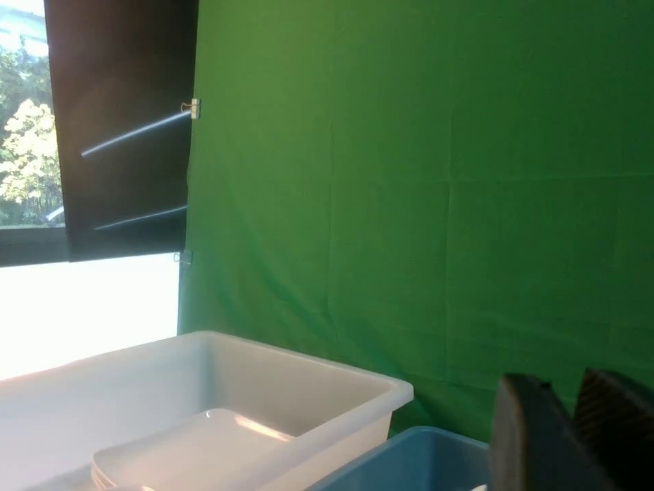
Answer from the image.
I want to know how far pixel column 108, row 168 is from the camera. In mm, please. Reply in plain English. The photo places pixel column 108, row 168 at a depth of 1159 mm.
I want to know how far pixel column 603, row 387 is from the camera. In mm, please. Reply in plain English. The photo places pixel column 603, row 387 at a depth of 100 mm.
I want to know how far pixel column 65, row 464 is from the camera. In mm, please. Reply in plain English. The photo places pixel column 65, row 464 at a depth of 798 mm.
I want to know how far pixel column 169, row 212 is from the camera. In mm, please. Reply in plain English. The photo places pixel column 169, row 212 at a depth of 1117 mm.
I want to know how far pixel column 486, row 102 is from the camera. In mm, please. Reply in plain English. The photo places pixel column 486, row 102 at a depth of 715 mm.
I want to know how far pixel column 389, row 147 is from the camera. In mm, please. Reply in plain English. The photo places pixel column 389, row 147 at a depth of 801 mm.
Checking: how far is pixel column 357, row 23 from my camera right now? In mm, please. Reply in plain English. The camera's distance to pixel column 357, row 23 comes out to 823 mm.
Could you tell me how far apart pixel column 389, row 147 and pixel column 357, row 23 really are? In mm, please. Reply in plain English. Taking depth into account, pixel column 389, row 147 and pixel column 357, row 23 are 172 mm apart.
